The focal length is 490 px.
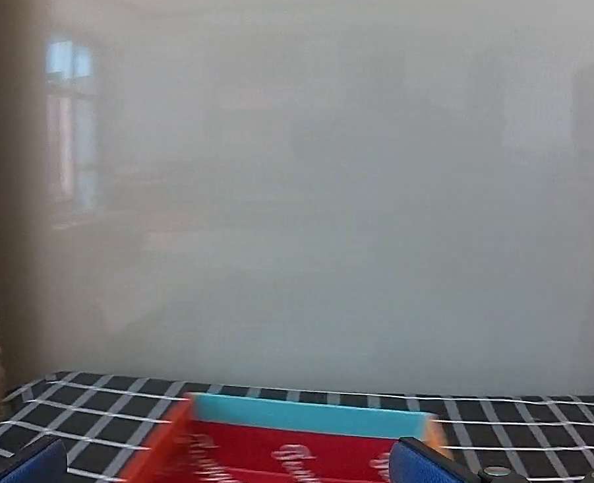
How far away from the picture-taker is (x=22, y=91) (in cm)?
51.8

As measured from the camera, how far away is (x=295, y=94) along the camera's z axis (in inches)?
19.83

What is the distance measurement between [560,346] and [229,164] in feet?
1.40

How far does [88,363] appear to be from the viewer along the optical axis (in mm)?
545

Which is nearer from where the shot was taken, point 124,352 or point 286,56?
point 286,56

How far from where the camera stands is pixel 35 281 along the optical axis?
54.0 cm

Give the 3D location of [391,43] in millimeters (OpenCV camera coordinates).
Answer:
(104, -213, 492)

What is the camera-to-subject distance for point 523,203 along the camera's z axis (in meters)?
0.50

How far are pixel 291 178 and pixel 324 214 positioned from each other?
0.05 metres

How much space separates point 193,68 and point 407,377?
1.343 feet

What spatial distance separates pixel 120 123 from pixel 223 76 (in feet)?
0.41

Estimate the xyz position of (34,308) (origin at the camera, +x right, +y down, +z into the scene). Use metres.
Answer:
(-0.323, 0.075, 0.544)

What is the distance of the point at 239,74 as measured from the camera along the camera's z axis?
505 mm

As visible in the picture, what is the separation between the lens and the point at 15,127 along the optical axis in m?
0.52

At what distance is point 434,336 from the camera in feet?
1.70

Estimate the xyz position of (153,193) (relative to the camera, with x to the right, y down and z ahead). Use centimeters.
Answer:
(-15.4, -5.5, 52.3)

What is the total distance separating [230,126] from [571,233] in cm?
39.4

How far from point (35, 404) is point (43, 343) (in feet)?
0.52

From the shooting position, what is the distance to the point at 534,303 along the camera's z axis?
50.7 centimetres

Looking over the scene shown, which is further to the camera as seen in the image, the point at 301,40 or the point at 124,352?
the point at 124,352
